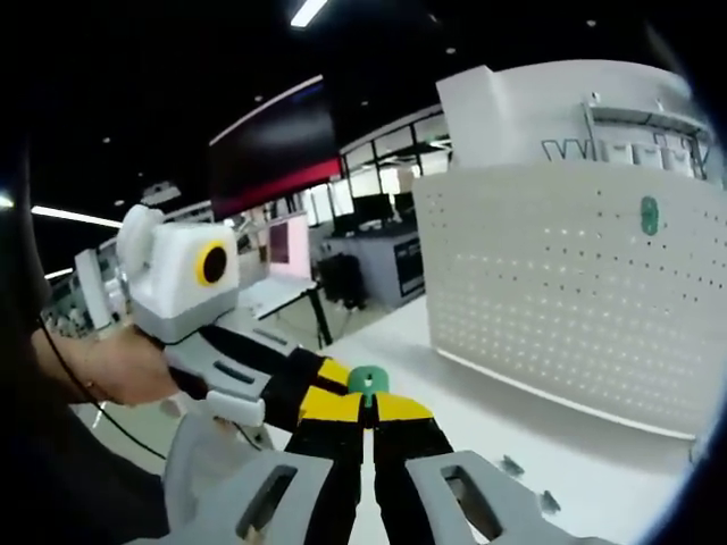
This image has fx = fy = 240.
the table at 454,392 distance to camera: 38.7 cm
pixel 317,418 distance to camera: 7.8 cm
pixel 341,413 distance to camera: 8.3 cm
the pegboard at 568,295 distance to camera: 24.4 cm
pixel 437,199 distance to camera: 38.4 cm
